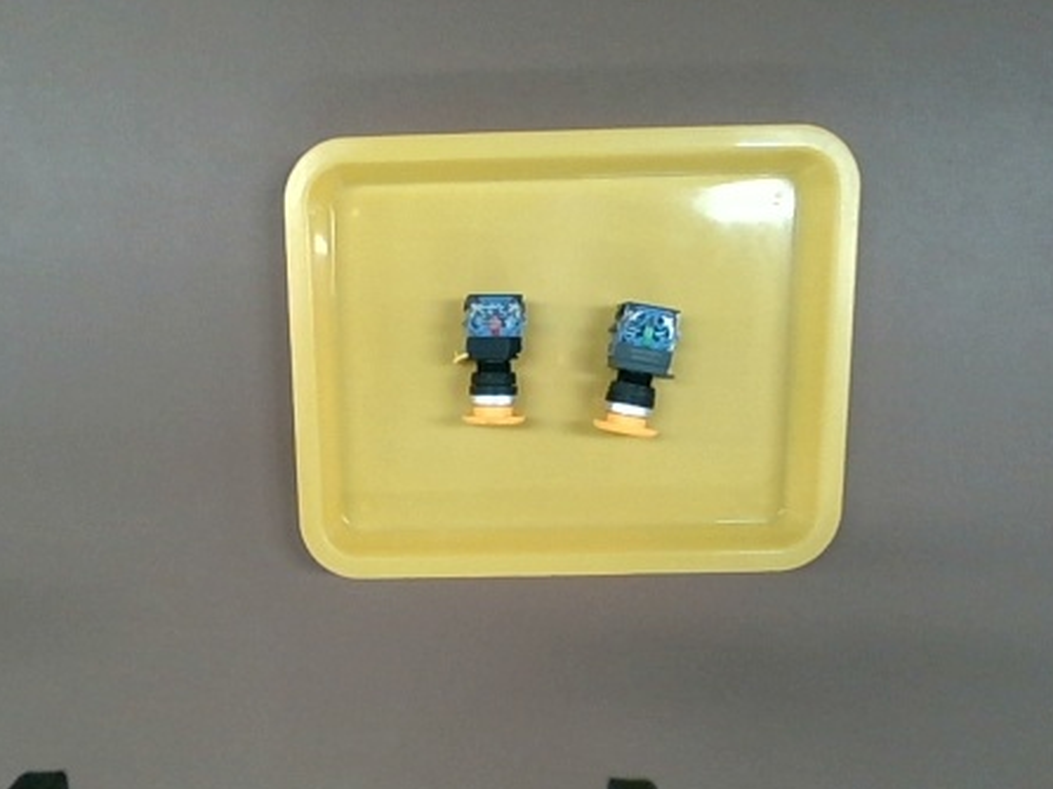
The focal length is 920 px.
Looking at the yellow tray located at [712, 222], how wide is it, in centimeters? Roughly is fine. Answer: About 33 centimeters.
